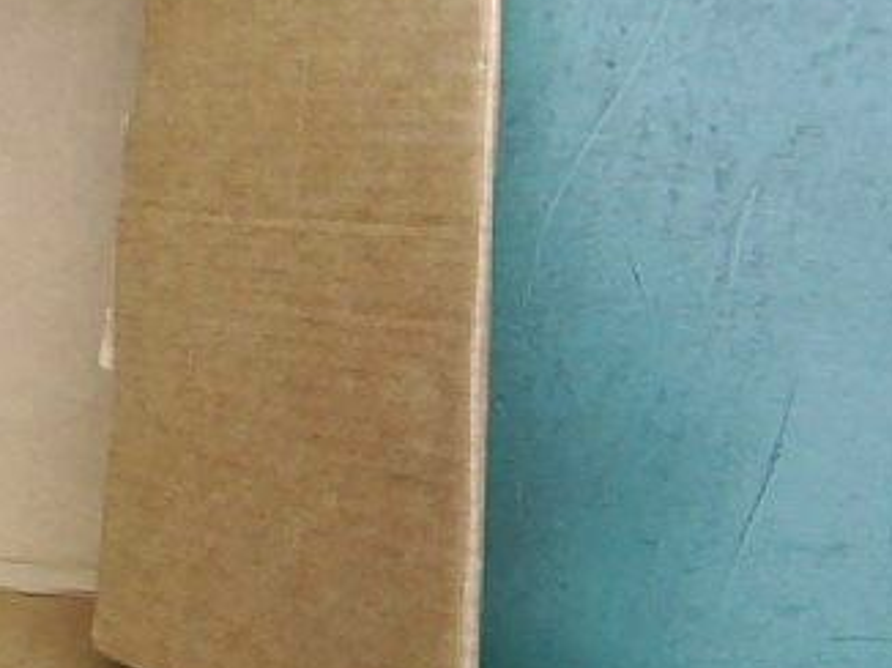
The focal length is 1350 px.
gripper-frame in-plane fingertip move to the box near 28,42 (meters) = left by 0.108 and down by 0.026
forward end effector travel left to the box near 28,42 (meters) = 0.245
